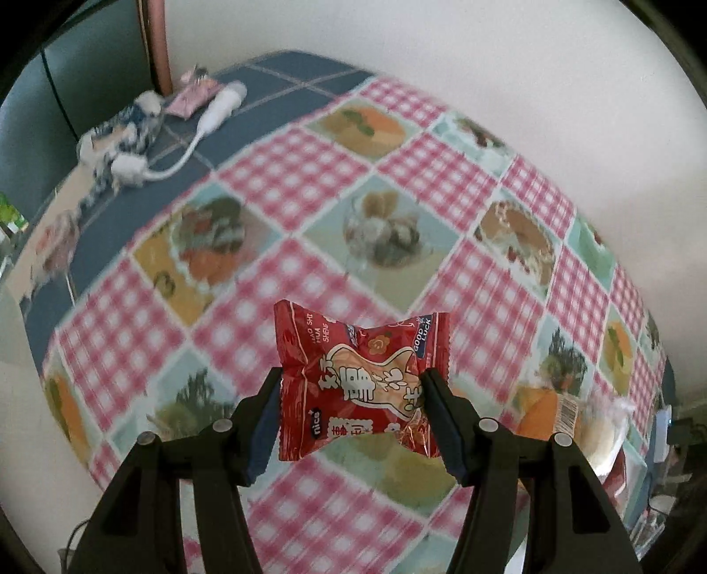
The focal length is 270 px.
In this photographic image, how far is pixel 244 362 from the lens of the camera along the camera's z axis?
18.8 cm

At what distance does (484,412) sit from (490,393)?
1.8cm

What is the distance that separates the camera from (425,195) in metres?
0.271

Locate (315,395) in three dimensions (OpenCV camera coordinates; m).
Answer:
(-0.015, 0.036, 0.102)

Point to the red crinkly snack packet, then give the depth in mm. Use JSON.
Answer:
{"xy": [363, 380], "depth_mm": 100}

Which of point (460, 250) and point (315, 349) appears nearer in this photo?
point (315, 349)

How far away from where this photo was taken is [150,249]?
20.5 centimetres

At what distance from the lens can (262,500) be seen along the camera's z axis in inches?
6.00

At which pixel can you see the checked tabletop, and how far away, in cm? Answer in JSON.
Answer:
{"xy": [309, 186], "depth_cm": 25.3}

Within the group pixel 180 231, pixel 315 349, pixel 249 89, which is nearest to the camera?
pixel 315 349

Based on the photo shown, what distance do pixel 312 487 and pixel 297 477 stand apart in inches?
0.52

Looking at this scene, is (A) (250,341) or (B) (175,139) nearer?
(A) (250,341)

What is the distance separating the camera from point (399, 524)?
0.158 meters

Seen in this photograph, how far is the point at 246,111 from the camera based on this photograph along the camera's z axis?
0.293 m

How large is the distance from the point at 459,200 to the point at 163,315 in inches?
12.63

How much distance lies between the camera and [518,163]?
0.301 m

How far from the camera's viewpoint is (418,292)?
9.01 inches

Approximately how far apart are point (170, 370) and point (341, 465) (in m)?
0.150

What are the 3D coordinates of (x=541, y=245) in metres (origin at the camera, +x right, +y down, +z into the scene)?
(0.239, -0.074, 0.276)
